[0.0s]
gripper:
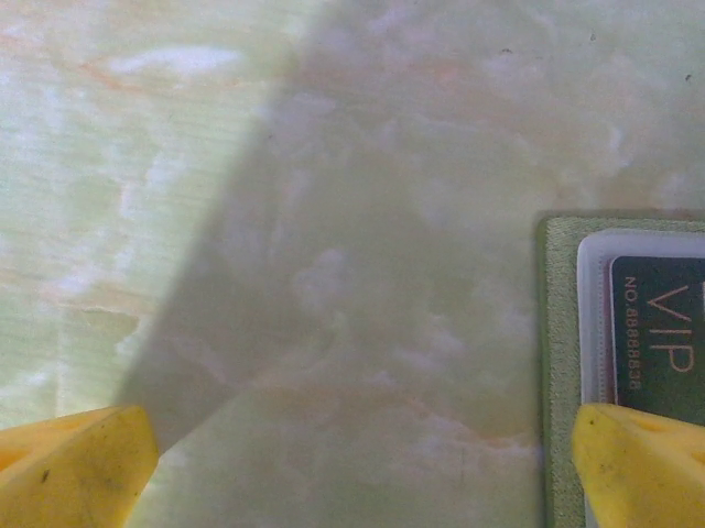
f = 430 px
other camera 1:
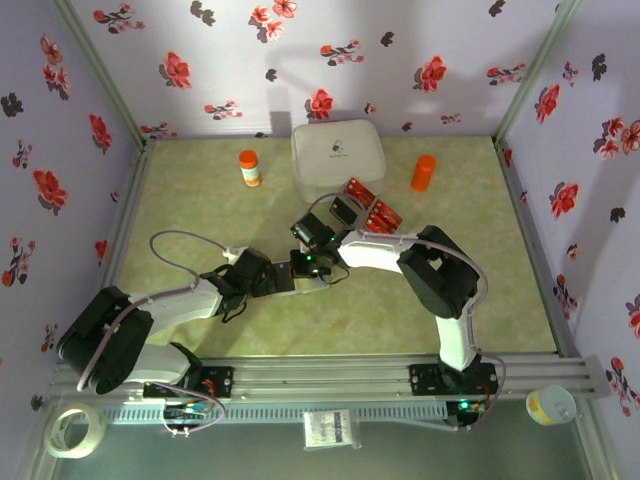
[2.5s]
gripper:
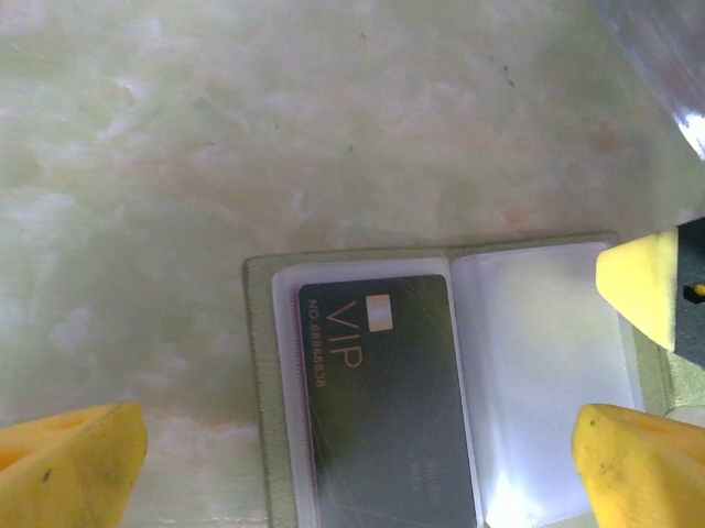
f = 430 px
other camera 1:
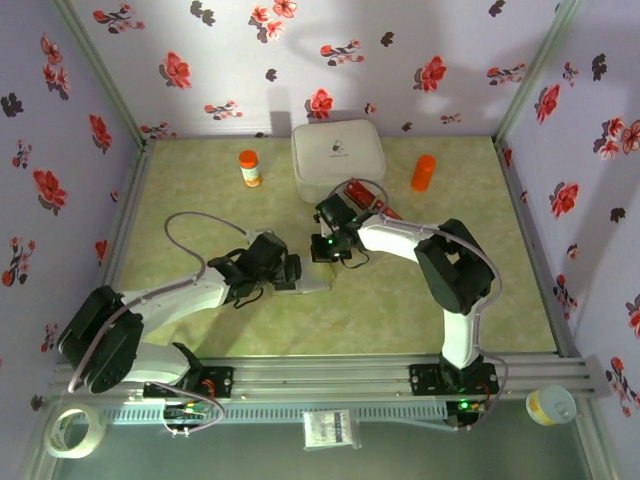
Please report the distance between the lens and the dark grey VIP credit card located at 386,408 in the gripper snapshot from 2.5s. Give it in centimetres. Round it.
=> 14 cm
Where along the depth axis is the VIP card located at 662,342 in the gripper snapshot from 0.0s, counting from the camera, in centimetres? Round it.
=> 10 cm
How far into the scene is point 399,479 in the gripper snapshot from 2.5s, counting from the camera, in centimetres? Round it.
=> 14 cm
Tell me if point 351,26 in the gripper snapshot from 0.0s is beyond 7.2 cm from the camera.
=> Yes
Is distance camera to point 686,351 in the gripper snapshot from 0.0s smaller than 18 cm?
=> Yes
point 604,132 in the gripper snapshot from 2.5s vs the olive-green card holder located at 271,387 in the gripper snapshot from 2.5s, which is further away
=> Point 604,132 in the gripper snapshot from 2.5s
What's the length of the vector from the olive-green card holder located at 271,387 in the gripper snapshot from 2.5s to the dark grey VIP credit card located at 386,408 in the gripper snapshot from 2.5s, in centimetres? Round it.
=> 4 cm
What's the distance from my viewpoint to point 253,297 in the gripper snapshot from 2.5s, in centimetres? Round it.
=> 15 cm
